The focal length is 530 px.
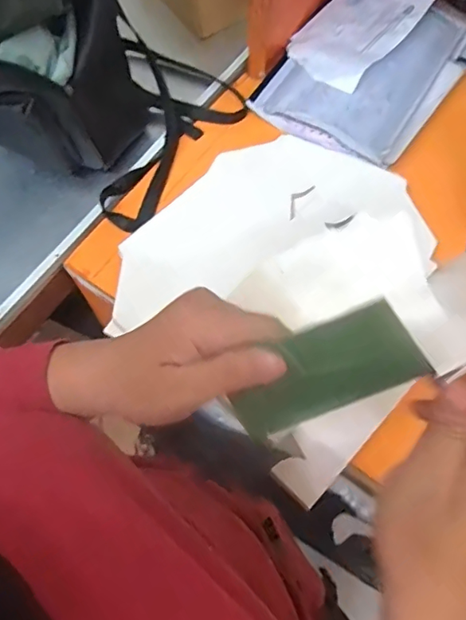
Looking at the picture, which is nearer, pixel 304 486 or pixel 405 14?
pixel 304 486

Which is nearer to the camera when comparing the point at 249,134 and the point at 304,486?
the point at 304,486

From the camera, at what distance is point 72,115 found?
601 millimetres

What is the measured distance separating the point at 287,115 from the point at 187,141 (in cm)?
13.8

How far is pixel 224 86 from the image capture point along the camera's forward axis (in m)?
0.720

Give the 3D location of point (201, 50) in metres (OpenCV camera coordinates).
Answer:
(-0.049, -0.397, 0.777)

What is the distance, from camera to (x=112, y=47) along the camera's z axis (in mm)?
600

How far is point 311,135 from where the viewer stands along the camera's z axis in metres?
0.683

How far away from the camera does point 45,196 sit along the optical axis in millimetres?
680

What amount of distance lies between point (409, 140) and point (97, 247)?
41.8cm

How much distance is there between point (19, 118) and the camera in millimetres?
582

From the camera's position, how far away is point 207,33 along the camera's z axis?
76.2cm

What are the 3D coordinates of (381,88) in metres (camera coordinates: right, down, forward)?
(0.193, -0.289, 0.667)

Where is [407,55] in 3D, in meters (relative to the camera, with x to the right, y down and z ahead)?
(0.235, -0.346, 0.691)

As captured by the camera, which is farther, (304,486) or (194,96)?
(194,96)

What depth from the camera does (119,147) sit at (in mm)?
677

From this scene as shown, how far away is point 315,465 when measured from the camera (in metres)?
0.511

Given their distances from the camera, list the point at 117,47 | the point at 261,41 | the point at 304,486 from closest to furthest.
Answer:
1. the point at 304,486
2. the point at 117,47
3. the point at 261,41

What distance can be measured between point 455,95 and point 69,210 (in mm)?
537

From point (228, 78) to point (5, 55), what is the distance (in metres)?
0.331

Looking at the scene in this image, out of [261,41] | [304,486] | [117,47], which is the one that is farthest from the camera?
[261,41]

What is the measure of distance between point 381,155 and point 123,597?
57.6 cm

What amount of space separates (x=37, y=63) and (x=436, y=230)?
1.650 feet
